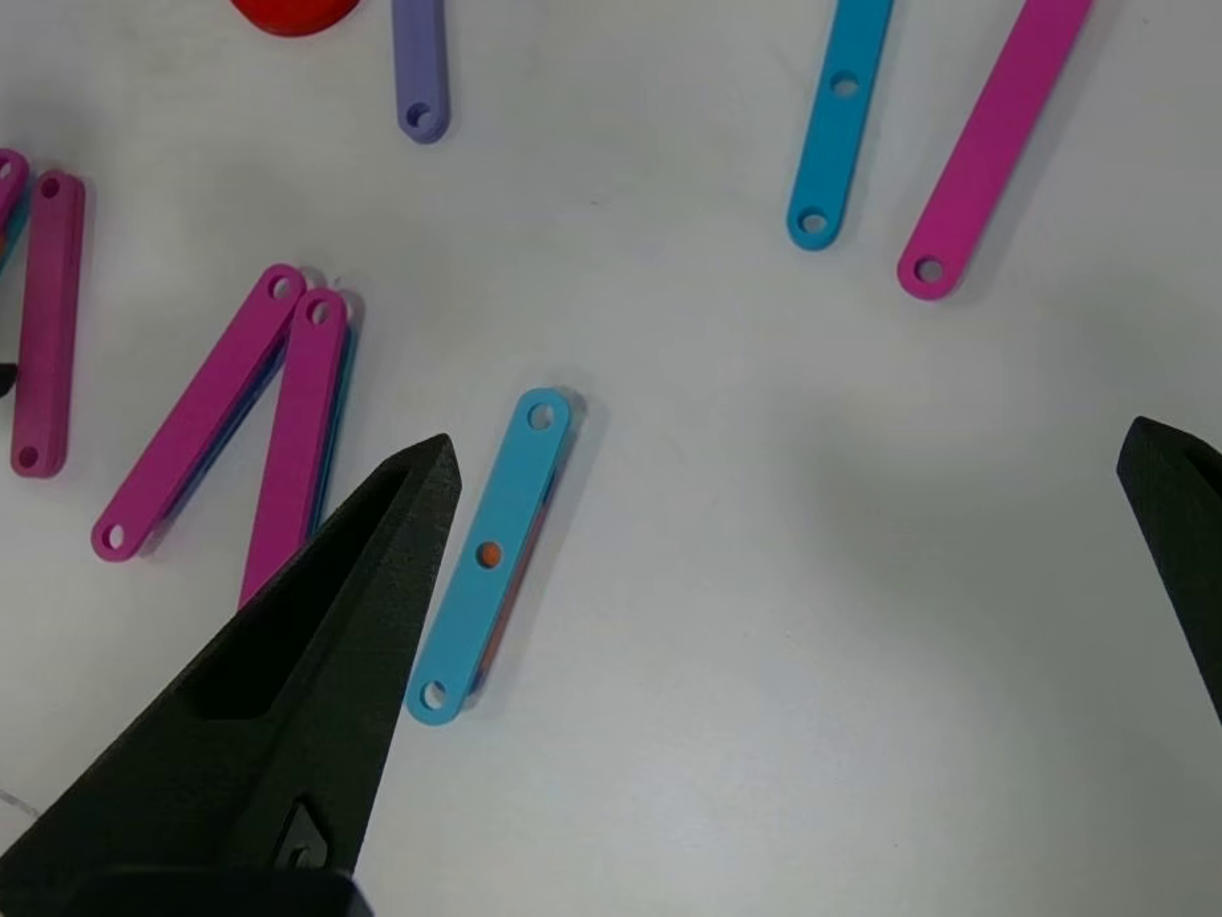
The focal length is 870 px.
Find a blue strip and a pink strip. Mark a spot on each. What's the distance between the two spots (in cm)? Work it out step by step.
Blue strip: pixel (820, 221), depth ~ 29.9 cm
Pink strip: pixel (223, 380), depth ~ 32.2 cm
Offset in the image plane ~ 22.7 cm
Depth offset = 32.2 - 29.9 = 2.3 cm
Total distance = sqrt(offset in the image plane**2 + depth offset**2) = sqrt(22.7**2 + 2.3**2) = 22.8 cm
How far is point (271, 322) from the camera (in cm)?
32.1
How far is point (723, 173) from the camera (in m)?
0.31
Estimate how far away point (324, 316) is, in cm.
32.2
